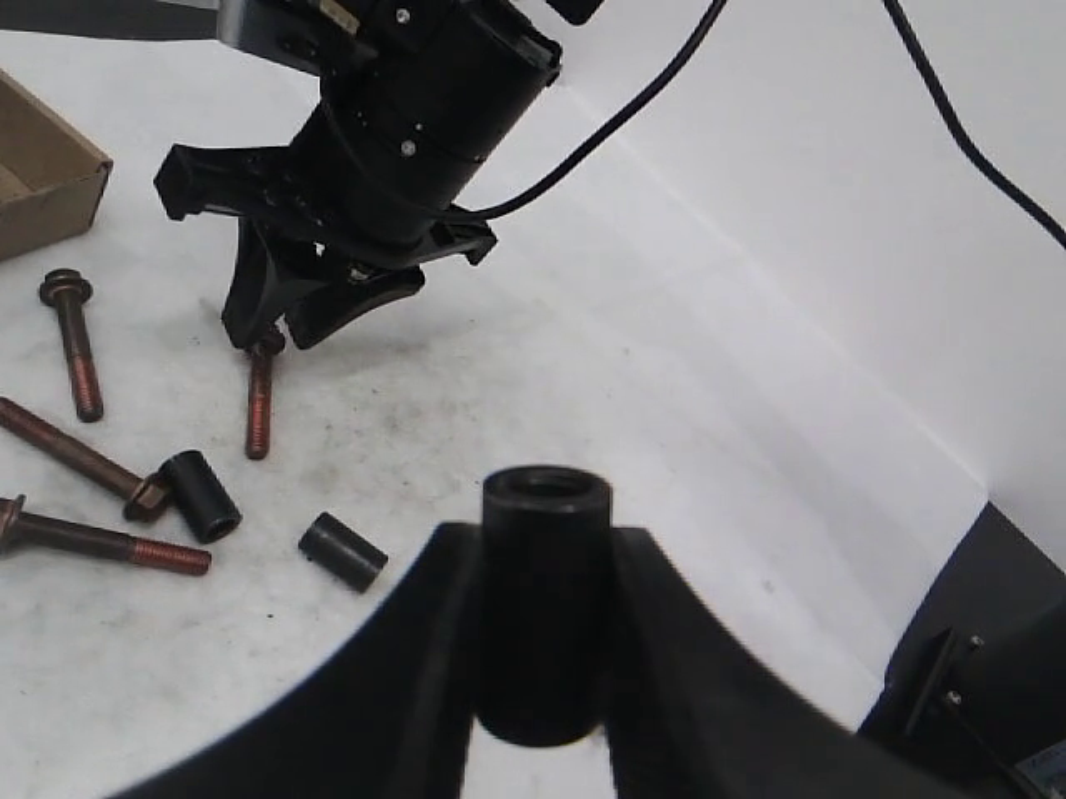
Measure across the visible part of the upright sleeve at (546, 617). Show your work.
Physical size ≈ 3.6 cm
Opposite edges: (540, 745), (554, 466)
Size in the image = √((554 − 540)² + (745 − 466)²) = 279 px
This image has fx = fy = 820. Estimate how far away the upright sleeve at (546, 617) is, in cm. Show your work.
Distance from the camera = focal length × physical size ÷ size in the image = 820 × 3.6 ÷ 279 = 10.6 cm
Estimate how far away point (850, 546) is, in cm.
53.5
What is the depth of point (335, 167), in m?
0.319
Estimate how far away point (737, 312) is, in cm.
70.5
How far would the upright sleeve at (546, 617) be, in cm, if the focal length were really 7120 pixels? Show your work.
Distance from the camera = focal length × physical size ÷ size in the image = 7120 × 3.6 ÷ 279 = 91.9 cm
